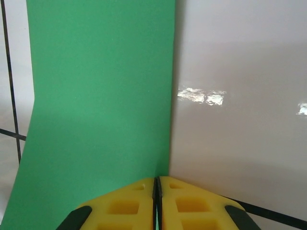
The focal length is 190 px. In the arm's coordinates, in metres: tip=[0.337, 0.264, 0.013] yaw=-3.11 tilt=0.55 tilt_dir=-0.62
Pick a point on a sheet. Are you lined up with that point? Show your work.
Sheet: at (101, 96)
Where the gripper would land: (158, 185)
Offset right in the image ≈ -0.032 m
Offset up in the image ≈ 0.045 m
Image right, in the arm's axes = (cos(yaw), sin(yaw)) = (cos(-3.11), sin(-3.11)) = (-1.000, -0.032)
Image up, in the arm's axes = (-sin(yaw), cos(yaw)) = (0.032, -1.000)
Move = offset right × image right + offset up × image up = -0.032 × (-1.000, -0.032) + 0.045 × (0.032, -1.000) = (0.033, -0.044) m
Goal = tip + move = (0.337, 0.264) + (0.033, -0.044) = (0.370, 0.220) m
Distance to move = √(0.033² + (-0.044)²) = 0.055 m
Lined up (within 0.02 m)? 0.055 ≥ 0.02, so no
